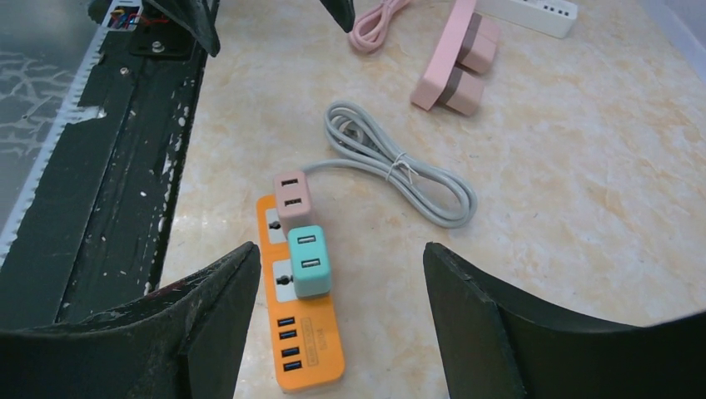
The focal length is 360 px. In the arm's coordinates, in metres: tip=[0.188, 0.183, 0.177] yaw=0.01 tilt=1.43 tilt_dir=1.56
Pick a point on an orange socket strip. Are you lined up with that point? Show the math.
Orange socket strip: at (307, 349)
Where the gripper would land if lowered vertically: (323, 327)
Error right in the picture ≈ -0.010 m
Error up in the picture ≈ -0.016 m
Picture right, in the arm's axes = (cos(yaw), sin(yaw)) = (cos(0.01), sin(0.01)) = (1.000, 0.010)
Picture up, in the arm's axes = (-sin(yaw), cos(yaw)) = (-0.010, 1.000)
Move = error right × picture right + error up × picture up = -0.010 × (1.000, 0.010) + (-0.016) × (-0.010, 1.000) = (-0.010, -0.016) m
Target = tip + move = (0.188, 0.183) + (-0.010, -0.016) = (0.178, 0.167) m
Distance to move = √((-0.010)² + (-0.016)²) = 0.019 m
Lined up (within 0.02 m)? 0.019 < 0.02, so yes
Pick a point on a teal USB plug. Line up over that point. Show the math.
Teal USB plug: at (307, 249)
Where the gripper would land if lowered vertically: (323, 327)
Error right in the picture ≈ -0.016 m
Error up in the picture ≈ 0.041 m
Picture right, in the arm's axes = (cos(yaw), sin(yaw)) = (cos(0.01), sin(0.01)) = (1.000, 0.010)
Picture up, in the arm's axes = (-sin(yaw), cos(yaw)) = (-0.010, 1.000)
Move = error right × picture right + error up × picture up = -0.016 × (1.000, 0.010) + 0.041 × (-0.010, 1.000) = (-0.016, 0.041) m
Target = tip + move = (0.188, 0.183) + (-0.016, 0.041) = (0.172, 0.224) m
Distance to move = √((-0.016)² + 0.041²) = 0.044 m
Lined up before the move (within 0.02 m)? 0.044 ≥ 0.02, so no
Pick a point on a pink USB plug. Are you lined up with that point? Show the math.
Pink USB plug: at (292, 197)
Where the gripper would land if lowered vertically: (323, 327)
Error right in the picture ≈ -0.029 m
Error up in the picture ≈ 0.082 m
Picture right, in the arm's axes = (cos(yaw), sin(yaw)) = (cos(0.01), sin(0.01)) = (1.000, 0.010)
Picture up, in the arm's axes = (-sin(yaw), cos(yaw)) = (-0.010, 1.000)
Move = error right × picture right + error up × picture up = -0.029 × (1.000, 0.010) + 0.082 × (-0.010, 1.000) = (-0.030, 0.082) m
Target = tip + move = (0.188, 0.183) + (-0.030, 0.082) = (0.158, 0.265) m
Distance to move = √((-0.030)² + 0.082²) = 0.087 m
Lined up (within 0.02 m)? 0.087 ≥ 0.02, so no
